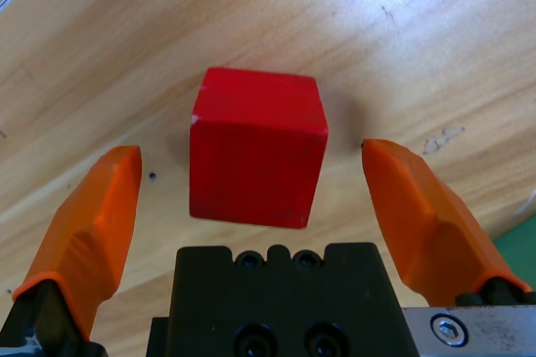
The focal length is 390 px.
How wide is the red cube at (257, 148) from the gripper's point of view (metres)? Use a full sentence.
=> The span of the red cube at (257, 148) from edge to edge is 0.039 m.
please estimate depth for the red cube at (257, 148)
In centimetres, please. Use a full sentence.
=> From the lens, the red cube at (257, 148) is about 11.4 cm away.
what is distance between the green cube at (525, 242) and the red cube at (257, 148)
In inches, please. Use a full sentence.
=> distance from the green cube at (525, 242) to the red cube at (257, 148) is roughly 5.4 in
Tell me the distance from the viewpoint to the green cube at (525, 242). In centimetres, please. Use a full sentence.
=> The green cube at (525, 242) is at a depth of 16.4 cm.
